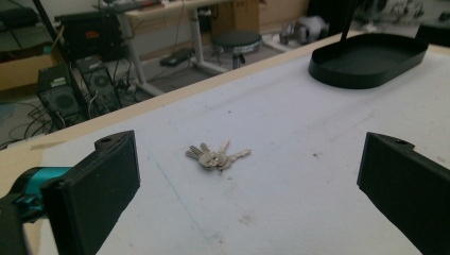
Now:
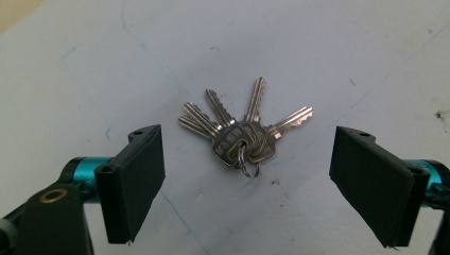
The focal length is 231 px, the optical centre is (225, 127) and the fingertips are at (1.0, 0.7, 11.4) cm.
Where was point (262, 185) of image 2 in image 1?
[222, 179]
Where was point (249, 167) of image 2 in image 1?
[216, 171]
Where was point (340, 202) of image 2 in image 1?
[266, 188]
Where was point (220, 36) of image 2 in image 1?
[212, 127]
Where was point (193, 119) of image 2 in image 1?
[193, 151]
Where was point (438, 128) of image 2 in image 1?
[315, 159]
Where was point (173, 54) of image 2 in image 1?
[189, 131]
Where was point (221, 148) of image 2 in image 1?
[203, 160]
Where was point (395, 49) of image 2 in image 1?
[292, 132]
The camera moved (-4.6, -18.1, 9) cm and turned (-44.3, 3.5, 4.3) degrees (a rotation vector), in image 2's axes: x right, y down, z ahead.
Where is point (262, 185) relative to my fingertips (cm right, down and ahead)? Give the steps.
In image 1: (222, 179)
Lens distortion: small
Without the rotation = (222, 179) rotated by (44.3, -3.5, -4.3) degrees = (202, -14)
Disparity in y = -14 − 185 = -199 px
Pixels from centre = -14 − 127 = -141 px
Depth = (focal length × move down − pixels from centre × move ahead) / disparity = (231 × (-18.1) − (-141) × 9) / (-199) = (-4181.1 − (-1269)) / (-199) = -2912.1 / (-199) = 14.6 cm
Right of the camera = (x − centre x) × depth / focal length = (262 − 225) × 14.6 / 231 = 2.3 cm
Down from the camera = (y − centre y) × depth / focal length = (185 − 127) × 14.6 / 231 = 3.7 cm
Offset = (right, down, depth) − fingertips = (2.3, 3.7, 14.6) − (1.0, 0.7, 11.4) = (1.3, 3.0, 3.2) cm
Between the fingers? no
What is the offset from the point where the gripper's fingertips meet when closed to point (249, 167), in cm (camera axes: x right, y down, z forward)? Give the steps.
In image 1: (216, 171)
Lens distortion: small
Without the rotation = (216, 171) rotated by (44.3, -3.5, -4.3) degrees = (194, -25)
Disparity in y = -25 − 167 = -192 px
Pixels from centre = -25 − 127 = -152 px
Depth = (focal length × move down − pixels from centre × move ahead) / disparity = (231 × (-18.1) − (-152) × 9) / (-192) = (-4181.1 − (-1368)) / (-192) = -2813.1 / (-192) = 14.7 cm
Right of the camera = (x − centre x) × depth / focal length = (249 − 225) × 14.7 / 231 = 1.5 cm
Down from the camera = (y − centre y) × depth / focal length = (167 − 127) × 14.7 / 231 = 2.5 cm
Offset = (right, down, depth) − fingertips = (1.5, 2.5, 14.7) − (1.0, 0.7, 11.4) = (0.5, 1.8, 3.3) cm
Between the fingers? no
